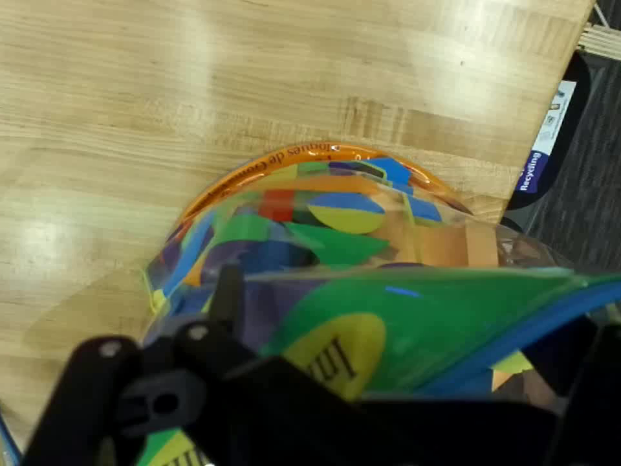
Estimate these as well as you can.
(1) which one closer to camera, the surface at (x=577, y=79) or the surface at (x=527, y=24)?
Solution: The surface at (x=527, y=24)
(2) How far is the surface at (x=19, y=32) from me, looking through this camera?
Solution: 0.29 m
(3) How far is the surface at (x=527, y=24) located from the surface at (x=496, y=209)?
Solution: 0.13 m
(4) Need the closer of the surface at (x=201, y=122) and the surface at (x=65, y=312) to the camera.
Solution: The surface at (x=201, y=122)
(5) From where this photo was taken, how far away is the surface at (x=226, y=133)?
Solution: 0.33 m
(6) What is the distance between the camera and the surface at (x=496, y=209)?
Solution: 0.38 m
